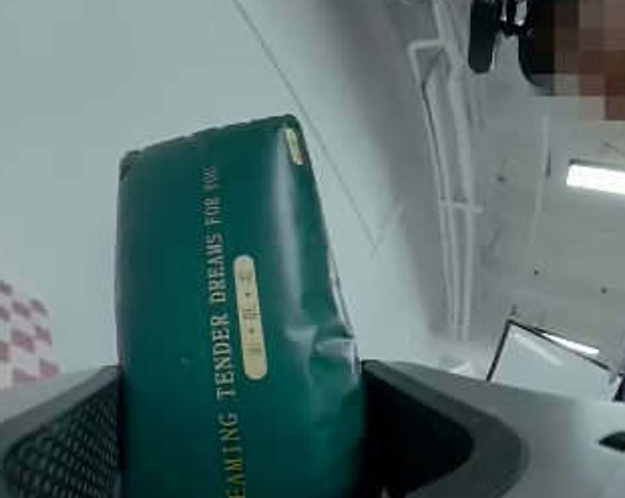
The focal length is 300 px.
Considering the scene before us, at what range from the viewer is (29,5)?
45.5 centimetres

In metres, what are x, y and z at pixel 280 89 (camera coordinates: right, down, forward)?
(-0.132, -0.765, 1.328)

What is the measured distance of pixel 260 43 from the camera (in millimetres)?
1163

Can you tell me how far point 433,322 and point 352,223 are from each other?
346.2 centimetres

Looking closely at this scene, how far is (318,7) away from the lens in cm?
139.1

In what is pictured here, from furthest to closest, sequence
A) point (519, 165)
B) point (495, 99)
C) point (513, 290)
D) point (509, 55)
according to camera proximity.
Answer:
point (513, 290) > point (519, 165) > point (495, 99) > point (509, 55)

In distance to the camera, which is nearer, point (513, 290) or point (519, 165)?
point (519, 165)

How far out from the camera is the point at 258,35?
1.144m

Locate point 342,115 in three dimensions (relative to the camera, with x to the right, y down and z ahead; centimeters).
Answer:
(20.4, -80.2, 175.1)

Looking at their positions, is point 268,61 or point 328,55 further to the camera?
point 328,55

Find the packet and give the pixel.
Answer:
(236,342)

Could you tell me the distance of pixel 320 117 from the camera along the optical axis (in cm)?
159.4

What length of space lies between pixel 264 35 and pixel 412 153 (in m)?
1.893

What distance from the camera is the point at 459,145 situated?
195.2 centimetres

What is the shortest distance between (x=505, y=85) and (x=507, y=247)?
2211 mm

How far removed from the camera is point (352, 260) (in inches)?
87.58

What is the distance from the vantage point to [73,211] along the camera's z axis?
29.89 inches

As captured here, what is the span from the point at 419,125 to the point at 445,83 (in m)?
1.041
